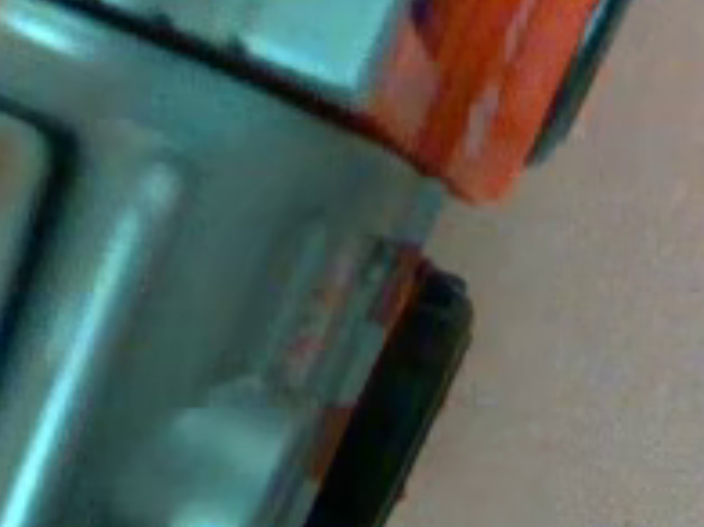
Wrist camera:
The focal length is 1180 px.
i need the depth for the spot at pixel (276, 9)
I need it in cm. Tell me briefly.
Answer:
Along the camera's viewing axis, the spot at pixel (276, 9) is 6.6 centimeters out.
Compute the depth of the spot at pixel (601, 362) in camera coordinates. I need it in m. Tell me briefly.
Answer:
The distance from the camera to the spot at pixel (601, 362) is 0.125 meters.
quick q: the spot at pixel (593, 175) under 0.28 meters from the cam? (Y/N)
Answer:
Y
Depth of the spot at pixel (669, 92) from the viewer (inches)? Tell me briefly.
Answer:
Seen from the camera, the spot at pixel (669, 92) lies at a depth of 4.9 inches.
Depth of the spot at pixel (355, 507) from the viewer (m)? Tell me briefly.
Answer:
In camera coordinates, the spot at pixel (355, 507) has a depth of 0.106 meters.
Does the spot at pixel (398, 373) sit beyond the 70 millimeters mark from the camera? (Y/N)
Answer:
Y
